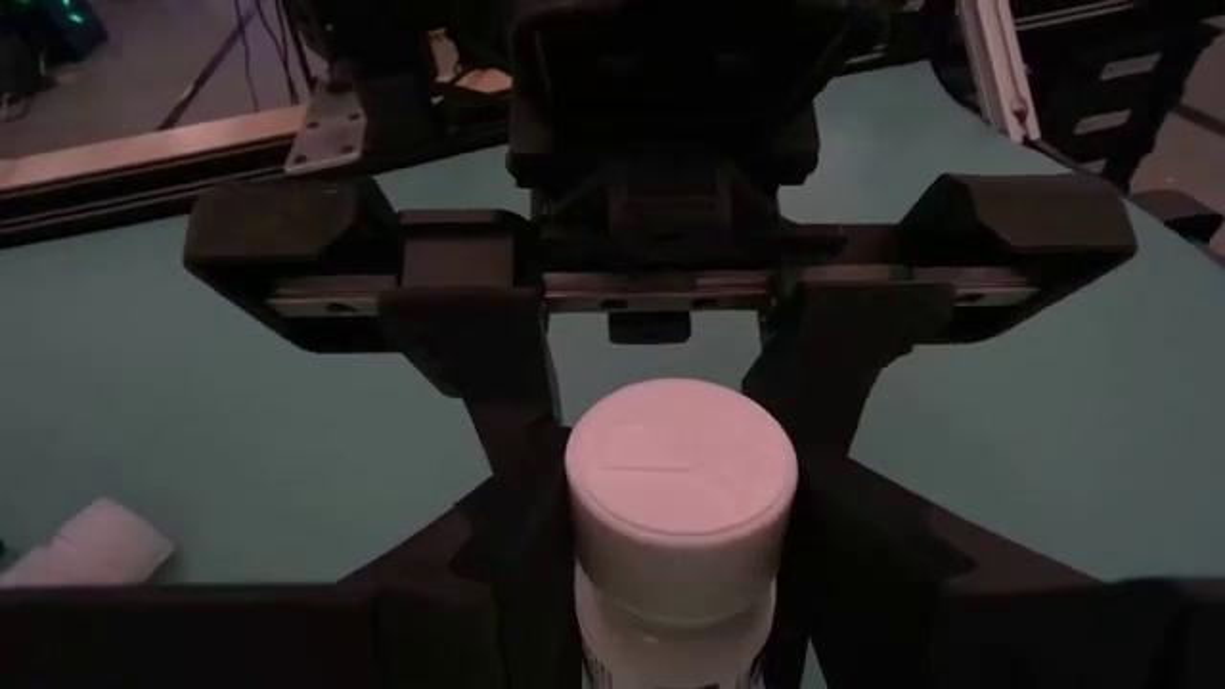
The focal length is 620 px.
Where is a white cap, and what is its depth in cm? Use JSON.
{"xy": [678, 450], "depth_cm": 9.2}
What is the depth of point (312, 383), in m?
0.285
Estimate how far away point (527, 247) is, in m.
0.121
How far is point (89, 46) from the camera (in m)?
3.583
